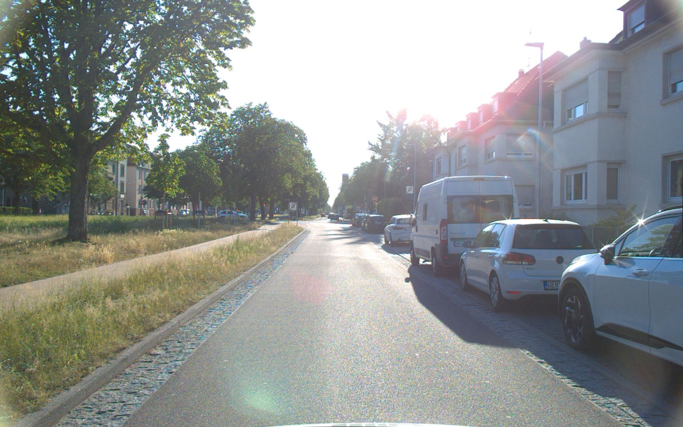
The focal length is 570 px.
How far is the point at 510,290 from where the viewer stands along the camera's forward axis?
29.7 ft

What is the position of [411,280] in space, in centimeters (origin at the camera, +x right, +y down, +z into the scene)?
(150, 156, 1332)

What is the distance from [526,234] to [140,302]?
5.89 meters

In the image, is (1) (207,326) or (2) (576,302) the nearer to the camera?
(2) (576,302)

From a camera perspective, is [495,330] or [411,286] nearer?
[495,330]

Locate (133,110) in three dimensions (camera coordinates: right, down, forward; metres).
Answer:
(-6.99, -3.12, 18.78)

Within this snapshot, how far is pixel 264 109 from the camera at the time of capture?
183 feet

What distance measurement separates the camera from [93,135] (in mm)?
17424

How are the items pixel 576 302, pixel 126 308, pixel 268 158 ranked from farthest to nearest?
pixel 268 158 → pixel 126 308 → pixel 576 302

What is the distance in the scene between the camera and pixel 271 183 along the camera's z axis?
56.1 m

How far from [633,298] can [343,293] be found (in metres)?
5.74

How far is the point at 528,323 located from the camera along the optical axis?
8216mm

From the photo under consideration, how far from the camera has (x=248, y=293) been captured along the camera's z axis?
10.8m

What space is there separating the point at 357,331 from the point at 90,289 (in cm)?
414

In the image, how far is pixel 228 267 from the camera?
13785 mm

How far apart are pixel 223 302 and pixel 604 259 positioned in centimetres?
611

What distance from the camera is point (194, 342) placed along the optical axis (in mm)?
6519

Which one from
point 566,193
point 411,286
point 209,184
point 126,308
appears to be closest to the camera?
point 126,308

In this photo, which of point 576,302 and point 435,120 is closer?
point 576,302

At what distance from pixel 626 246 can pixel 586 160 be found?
1625 centimetres

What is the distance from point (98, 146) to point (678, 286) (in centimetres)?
1716

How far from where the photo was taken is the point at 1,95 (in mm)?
14355

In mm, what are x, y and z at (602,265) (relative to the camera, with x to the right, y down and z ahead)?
(2813, 580, 6327)
